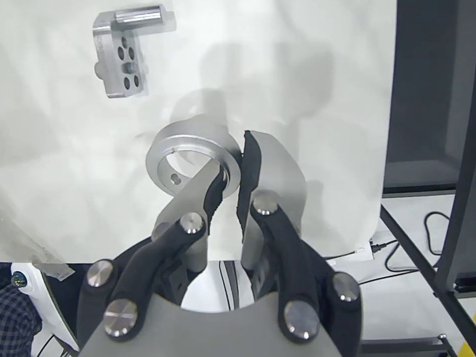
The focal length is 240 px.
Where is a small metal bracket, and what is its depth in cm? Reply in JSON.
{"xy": [119, 68], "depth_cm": 11.8}
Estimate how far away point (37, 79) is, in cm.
14.9
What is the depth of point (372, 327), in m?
0.921
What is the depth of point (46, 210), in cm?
18.6
